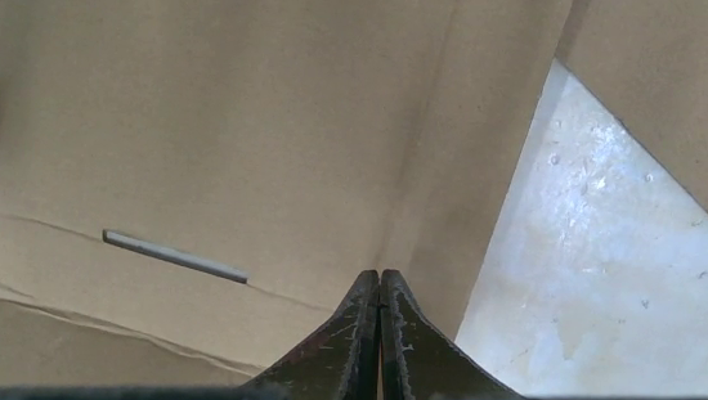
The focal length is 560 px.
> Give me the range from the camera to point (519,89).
About 15.2 centimetres
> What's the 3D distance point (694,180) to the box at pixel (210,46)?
About 14.3 centimetres
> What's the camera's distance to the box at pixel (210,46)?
About 16.3 centimetres
